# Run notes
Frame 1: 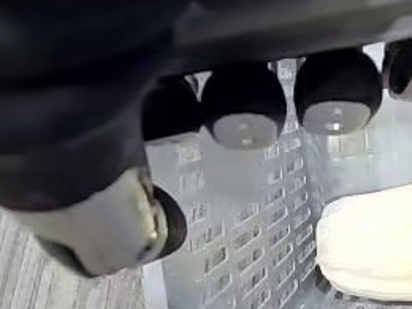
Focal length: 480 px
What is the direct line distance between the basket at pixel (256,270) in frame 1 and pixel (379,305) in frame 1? 9.8 cm
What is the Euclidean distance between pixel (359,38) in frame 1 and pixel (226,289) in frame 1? 21.2 cm
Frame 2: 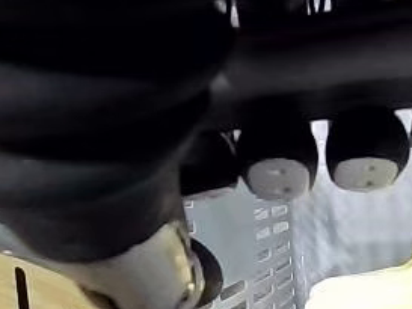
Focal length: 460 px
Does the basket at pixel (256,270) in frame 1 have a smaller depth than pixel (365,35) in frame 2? no
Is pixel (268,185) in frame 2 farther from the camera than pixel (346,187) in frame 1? no
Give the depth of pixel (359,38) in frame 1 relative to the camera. 8.4 cm
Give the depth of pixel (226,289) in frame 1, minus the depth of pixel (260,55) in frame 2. 18.8 cm
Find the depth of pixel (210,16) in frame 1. 8.7 cm
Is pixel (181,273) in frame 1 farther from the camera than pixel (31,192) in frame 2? yes
